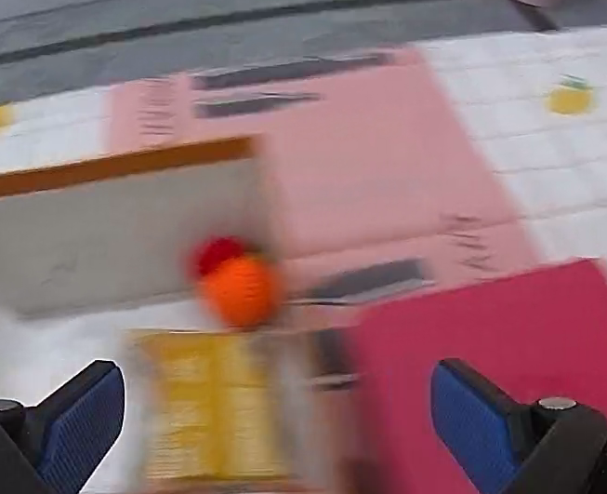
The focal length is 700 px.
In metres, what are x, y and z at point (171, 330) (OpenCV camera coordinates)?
(-0.079, 0.051, 0.414)

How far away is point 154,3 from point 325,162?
1.294 m

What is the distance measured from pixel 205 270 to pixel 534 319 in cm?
20.1

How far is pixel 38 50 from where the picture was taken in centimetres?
150.3

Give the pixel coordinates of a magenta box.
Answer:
(507,378)

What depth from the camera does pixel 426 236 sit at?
1.512ft

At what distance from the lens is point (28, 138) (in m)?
0.563

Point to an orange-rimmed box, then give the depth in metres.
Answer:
(51, 182), 0.363 metres

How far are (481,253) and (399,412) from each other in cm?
22.9

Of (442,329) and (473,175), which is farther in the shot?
(473,175)

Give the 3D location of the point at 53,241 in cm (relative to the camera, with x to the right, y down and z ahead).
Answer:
(-14.5, -0.2, 38.7)

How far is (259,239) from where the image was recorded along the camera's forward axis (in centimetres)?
41.2

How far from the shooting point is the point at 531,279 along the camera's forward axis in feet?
0.927

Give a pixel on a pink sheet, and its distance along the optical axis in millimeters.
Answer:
(349, 145), 531 millimeters

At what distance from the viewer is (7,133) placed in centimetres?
56.8

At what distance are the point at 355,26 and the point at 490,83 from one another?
3.159ft

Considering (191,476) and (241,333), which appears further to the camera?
(241,333)

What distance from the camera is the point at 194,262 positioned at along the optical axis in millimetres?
406

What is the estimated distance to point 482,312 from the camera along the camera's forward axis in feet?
0.890

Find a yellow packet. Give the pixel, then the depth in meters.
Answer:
(218, 415), 0.327 meters

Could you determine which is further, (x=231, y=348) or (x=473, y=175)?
(x=473, y=175)
